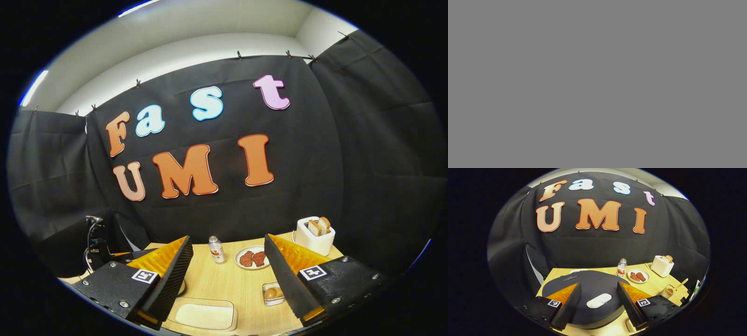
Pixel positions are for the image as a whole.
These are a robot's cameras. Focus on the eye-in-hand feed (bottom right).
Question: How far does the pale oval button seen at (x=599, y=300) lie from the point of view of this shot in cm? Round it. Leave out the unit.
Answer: 11

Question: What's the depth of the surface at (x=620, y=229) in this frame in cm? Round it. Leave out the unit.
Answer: 59

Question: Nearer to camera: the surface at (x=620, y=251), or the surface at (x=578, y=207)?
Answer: surface at (x=578, y=207)

